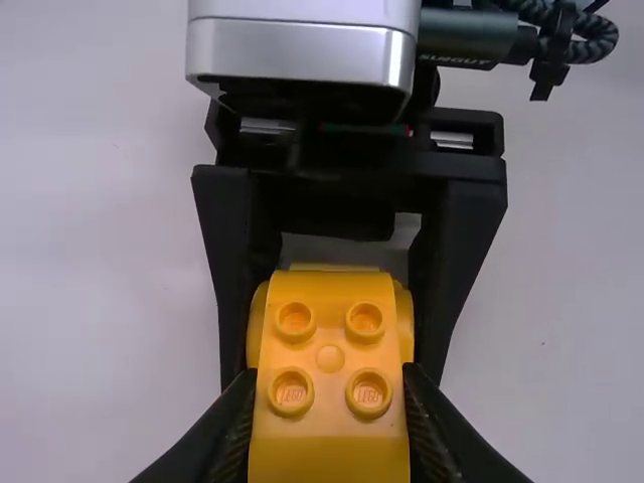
how much deeper in the frame is the point at (59, 28) than the point at (238, 275)
Answer in cm. Number only.
22.2

From where this photo was taken, how far away is the point at (208, 381) in cm? Number only.
14.9

Tell me the distance from the camera to the point at (193, 413). Answer in cm. Number only.
14.3

Tell me the distance from the camera to the point at (370, 347). Answer in cm. Number only.
9.0

Measure the straight-line distance from the point at (193, 413) to the point at (238, 275). Answer in cm. Number only.
5.8

camera to the point at (36, 234) distance pls
Answer in cm. Number only.
19.6

